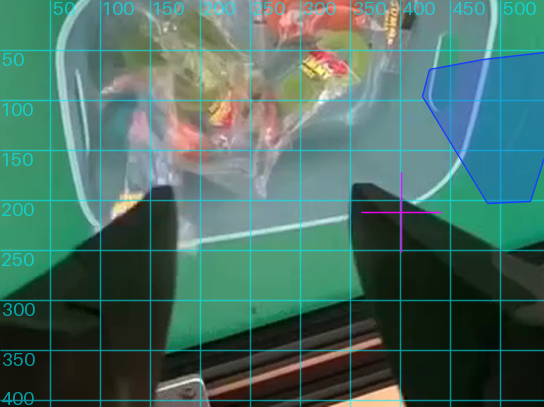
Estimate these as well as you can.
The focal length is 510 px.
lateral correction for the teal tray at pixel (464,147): Right.
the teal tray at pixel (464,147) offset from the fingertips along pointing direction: 0.095m.
